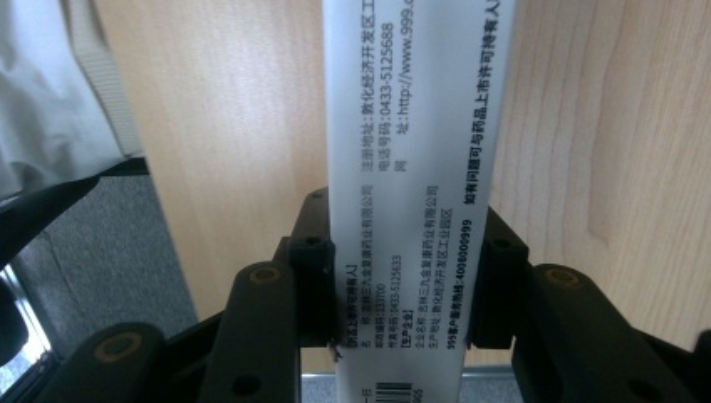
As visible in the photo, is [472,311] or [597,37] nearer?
[472,311]

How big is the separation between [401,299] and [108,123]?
0.26 m

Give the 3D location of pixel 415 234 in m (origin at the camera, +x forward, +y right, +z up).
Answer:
(0.073, 0.012, -0.007)

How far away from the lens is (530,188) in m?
0.20

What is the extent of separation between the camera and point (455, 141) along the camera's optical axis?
2.56 inches

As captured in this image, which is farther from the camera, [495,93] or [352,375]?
[352,375]

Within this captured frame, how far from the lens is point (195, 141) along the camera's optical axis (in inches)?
7.62

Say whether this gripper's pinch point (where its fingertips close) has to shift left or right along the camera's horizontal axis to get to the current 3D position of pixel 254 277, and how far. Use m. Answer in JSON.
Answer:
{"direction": "left", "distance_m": 0.029}

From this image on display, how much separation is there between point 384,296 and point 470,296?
18 millimetres

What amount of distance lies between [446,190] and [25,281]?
1.34 meters

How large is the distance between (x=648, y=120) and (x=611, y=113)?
0.02 meters

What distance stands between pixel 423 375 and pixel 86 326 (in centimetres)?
130.9

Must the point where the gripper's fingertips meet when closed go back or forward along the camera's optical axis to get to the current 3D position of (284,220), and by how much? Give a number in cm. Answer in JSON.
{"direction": "forward", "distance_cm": 9.9}

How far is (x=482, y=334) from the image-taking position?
0.08 m

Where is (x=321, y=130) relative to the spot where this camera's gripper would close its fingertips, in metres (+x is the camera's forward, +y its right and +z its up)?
(0.077, -0.026, 0.043)

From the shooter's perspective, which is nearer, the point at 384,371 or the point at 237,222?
the point at 384,371

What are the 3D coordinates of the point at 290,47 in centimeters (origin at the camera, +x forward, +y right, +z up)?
(17.3, -3.0, 7.3)

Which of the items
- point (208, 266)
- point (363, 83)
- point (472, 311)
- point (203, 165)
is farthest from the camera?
point (208, 266)

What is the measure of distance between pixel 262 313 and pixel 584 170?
19.5 cm

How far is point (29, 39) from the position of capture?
0.669 ft

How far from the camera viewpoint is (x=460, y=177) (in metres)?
0.07

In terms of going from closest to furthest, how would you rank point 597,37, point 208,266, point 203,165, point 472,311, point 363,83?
point 363,83 → point 472,311 → point 597,37 → point 203,165 → point 208,266

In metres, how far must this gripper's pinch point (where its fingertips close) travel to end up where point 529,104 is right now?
0.12

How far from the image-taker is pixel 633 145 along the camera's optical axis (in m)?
0.19

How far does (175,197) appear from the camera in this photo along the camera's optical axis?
207 millimetres

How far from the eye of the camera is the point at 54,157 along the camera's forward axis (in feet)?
0.87

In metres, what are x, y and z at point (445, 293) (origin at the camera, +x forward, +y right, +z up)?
(0.078, 0.019, -0.020)
